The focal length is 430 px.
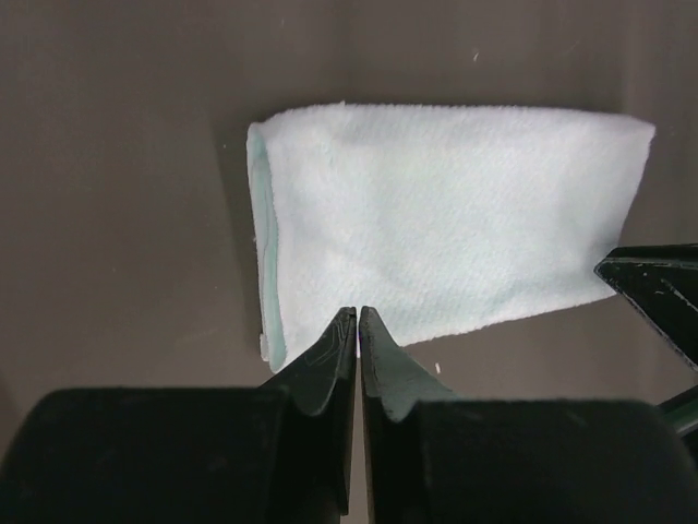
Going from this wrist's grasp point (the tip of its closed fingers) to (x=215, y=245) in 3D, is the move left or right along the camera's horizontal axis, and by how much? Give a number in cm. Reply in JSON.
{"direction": "left", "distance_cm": 6.7}

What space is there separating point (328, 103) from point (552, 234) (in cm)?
16.2

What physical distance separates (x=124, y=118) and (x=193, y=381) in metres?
0.13

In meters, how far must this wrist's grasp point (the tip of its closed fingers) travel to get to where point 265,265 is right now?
0.08

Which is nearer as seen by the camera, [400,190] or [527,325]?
[400,190]

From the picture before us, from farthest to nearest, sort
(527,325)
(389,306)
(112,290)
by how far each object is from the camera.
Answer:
(527,325) > (389,306) > (112,290)

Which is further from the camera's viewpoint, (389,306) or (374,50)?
(389,306)

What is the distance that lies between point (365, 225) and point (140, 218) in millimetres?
108

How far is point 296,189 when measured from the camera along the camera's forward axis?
206 mm

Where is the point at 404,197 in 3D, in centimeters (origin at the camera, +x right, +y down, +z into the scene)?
(2.7, -3.5, 23.0)

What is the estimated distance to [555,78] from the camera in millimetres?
257

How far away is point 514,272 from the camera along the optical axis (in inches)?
10.45

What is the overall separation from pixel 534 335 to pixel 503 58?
0.601 feet

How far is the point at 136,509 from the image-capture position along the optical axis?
0.03m

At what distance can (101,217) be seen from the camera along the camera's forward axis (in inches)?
7.13

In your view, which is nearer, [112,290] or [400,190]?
[112,290]

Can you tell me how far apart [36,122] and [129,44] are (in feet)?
0.16

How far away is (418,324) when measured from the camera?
0.814 ft

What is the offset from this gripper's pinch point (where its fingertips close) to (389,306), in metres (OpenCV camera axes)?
(0.019, 0.005, 0.090)

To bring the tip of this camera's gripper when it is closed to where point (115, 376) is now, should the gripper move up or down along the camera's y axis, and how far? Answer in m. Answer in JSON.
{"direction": "down", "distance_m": 0.034}

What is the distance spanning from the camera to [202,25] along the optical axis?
0.18 meters

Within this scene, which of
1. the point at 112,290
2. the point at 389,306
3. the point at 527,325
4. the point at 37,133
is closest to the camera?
the point at 37,133

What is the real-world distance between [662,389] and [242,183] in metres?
0.41

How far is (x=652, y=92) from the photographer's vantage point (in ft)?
0.95

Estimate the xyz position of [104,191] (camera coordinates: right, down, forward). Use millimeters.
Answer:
(-106, -30, 179)

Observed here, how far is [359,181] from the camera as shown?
218 millimetres

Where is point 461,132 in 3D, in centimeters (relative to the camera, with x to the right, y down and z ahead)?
(5.9, -7.2, 23.4)
